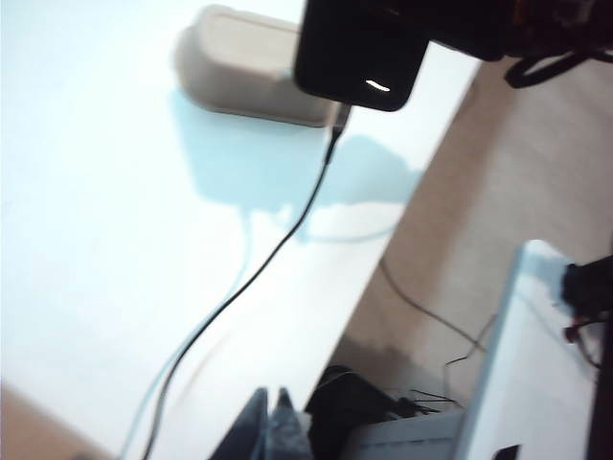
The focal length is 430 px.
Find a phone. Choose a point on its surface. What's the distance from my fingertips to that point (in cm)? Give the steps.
Where the fingertips would meet: at (272, 405), depth ≈ 9.5 cm
Phone: at (358, 57), depth ≈ 27.0 cm
Forward = object depth - fingertip depth = 27.0 - 9.5 = 17.5 cm
Right of the fingertips ≈ 3.6 cm
Down from the fingertips ≈ -14.6 cm
Straight-line distance = √(forward² + right² + down²) = √(17.5² + 3.6² + (-14.6)²) = 23.1 cm
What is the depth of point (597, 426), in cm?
49.4
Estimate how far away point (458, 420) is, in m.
0.65
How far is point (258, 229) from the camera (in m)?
0.43
